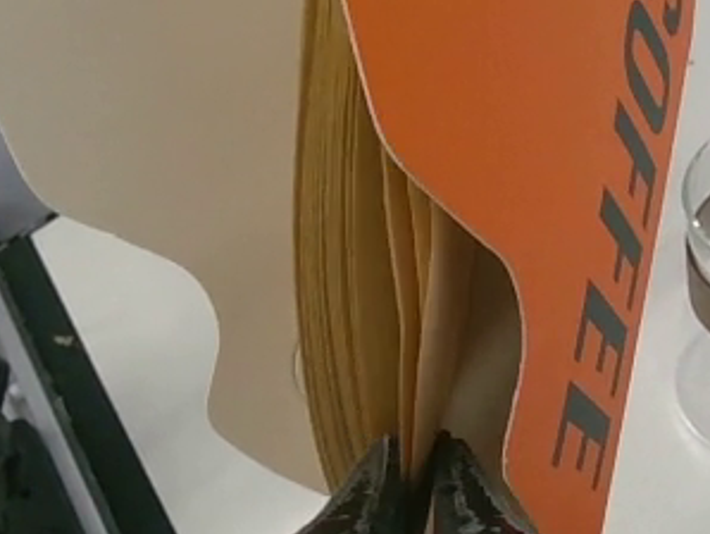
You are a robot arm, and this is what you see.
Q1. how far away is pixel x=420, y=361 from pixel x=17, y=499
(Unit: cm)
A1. Close to 35.3 cm.

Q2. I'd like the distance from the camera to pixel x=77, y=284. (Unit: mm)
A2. 582 mm from the camera.

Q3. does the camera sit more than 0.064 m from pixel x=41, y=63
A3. Yes

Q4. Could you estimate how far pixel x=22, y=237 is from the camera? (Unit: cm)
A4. The camera is 64.0 cm from pixel x=22, y=237.

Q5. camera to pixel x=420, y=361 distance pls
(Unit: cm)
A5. Close to 13.4 cm.

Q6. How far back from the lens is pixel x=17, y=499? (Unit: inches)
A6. It's about 17.1 in away.

